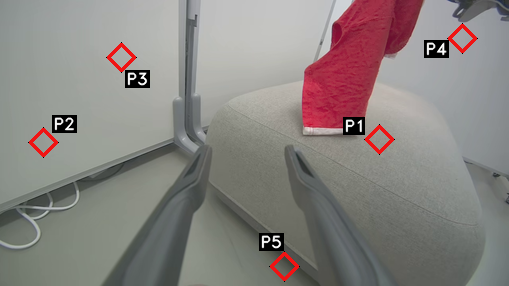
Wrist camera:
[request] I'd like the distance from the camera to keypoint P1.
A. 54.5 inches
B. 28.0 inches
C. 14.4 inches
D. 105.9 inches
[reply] C. 14.4 inches
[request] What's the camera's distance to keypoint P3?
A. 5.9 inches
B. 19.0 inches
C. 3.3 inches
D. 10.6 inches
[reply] B. 19.0 inches
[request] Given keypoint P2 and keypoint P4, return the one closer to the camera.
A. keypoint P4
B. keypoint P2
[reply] B. keypoint P2
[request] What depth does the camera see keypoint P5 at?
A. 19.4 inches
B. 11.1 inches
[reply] A. 19.4 inches
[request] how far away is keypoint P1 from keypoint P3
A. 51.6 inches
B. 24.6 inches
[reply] B. 24.6 inches
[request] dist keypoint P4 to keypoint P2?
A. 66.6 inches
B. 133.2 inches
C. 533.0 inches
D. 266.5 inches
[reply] A. 66.6 inches
